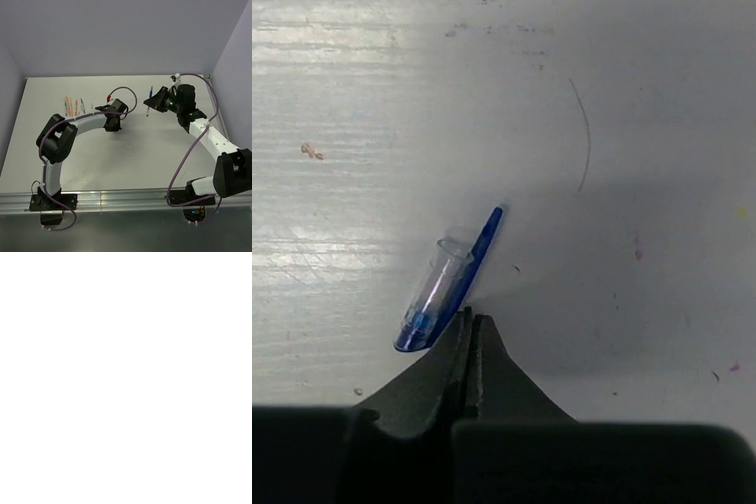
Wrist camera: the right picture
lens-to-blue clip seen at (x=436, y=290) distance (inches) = 5.8
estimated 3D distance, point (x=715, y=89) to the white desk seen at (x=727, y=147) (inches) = 0.6
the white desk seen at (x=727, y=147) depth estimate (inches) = 5.5
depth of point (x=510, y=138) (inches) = 5.3
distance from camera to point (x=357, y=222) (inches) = 5.5
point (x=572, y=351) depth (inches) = 6.2
